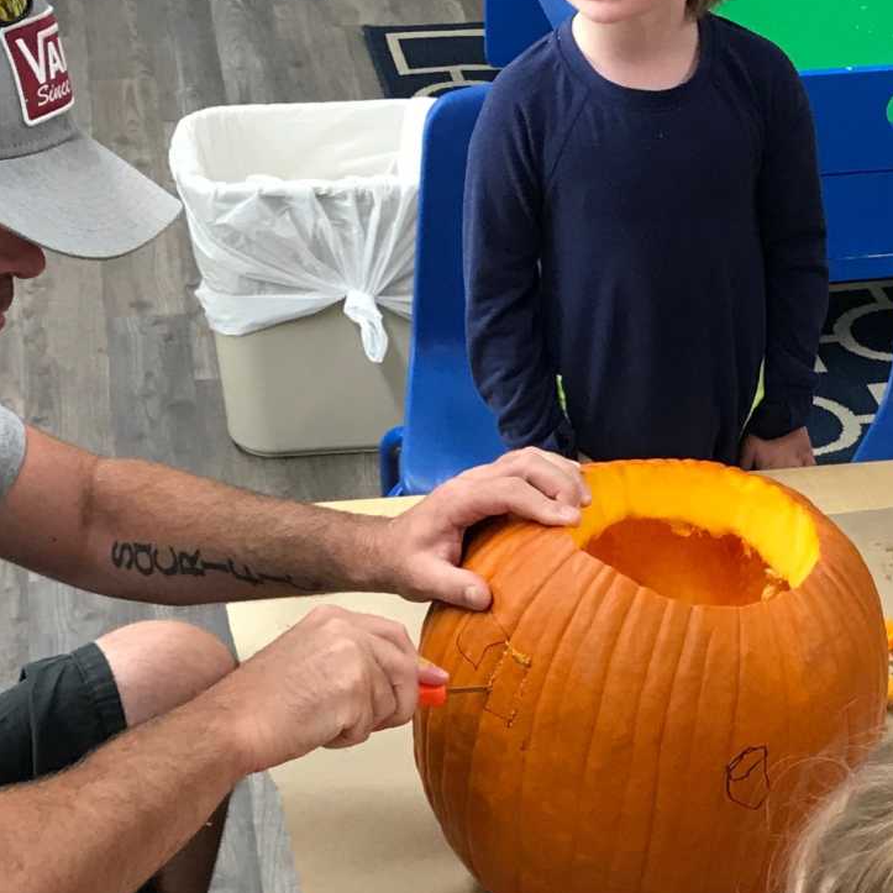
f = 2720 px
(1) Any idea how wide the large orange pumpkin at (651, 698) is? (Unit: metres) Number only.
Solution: 0.37
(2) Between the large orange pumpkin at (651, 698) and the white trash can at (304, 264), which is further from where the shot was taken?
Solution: white trash can
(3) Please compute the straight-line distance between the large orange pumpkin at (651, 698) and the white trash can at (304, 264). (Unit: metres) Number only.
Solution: 1.59
